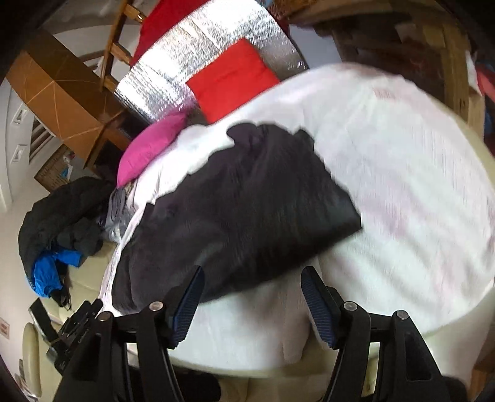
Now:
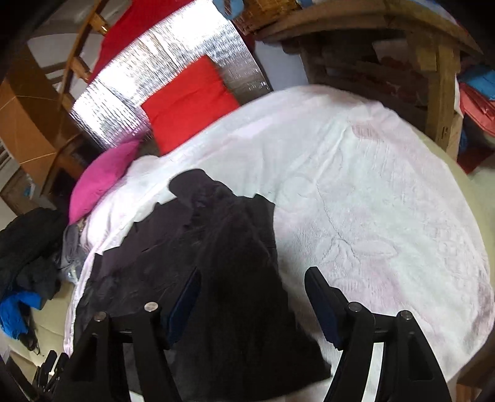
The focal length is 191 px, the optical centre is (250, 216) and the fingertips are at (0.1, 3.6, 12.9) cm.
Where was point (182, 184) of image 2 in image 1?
[238, 131]
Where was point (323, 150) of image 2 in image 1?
[351, 107]
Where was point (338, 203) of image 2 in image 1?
[363, 140]
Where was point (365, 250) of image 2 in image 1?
[385, 171]
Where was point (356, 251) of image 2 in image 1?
[378, 171]
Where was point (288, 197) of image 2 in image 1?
[324, 136]
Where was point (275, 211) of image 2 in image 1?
[314, 145]
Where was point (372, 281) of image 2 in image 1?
[392, 190]
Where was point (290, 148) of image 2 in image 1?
[324, 106]
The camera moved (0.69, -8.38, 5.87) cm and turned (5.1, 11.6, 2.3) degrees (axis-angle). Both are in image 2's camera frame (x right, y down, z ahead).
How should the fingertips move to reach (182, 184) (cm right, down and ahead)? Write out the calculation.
Match in image 1: (238, 131)
Lens distortion: too large to triangulate
Depth by eye ≈ 28.7 cm
Right of the camera ≈ -10.9 cm
Down from the camera ≈ -5.2 cm
Offset = (right, down, depth) - fingertips = (-10.9, -5.2, 28.7) - (0.1, 3.6, 12.9) = (-11.0, -8.8, 15.8) cm
Between the fingers? no
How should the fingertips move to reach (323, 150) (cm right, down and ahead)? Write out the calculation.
Match in image 1: (351, 107)
Lens distortion: too large to triangulate
Depth by eye ≈ 28.0 cm
Right of the camera ≈ 11.8 cm
Down from the camera ≈ -10.8 cm
Offset = (right, down, depth) - fingertips = (11.8, -10.8, 28.0) - (0.1, 3.6, 12.9) = (11.7, -14.4, 15.1) cm
Between the fingers? no
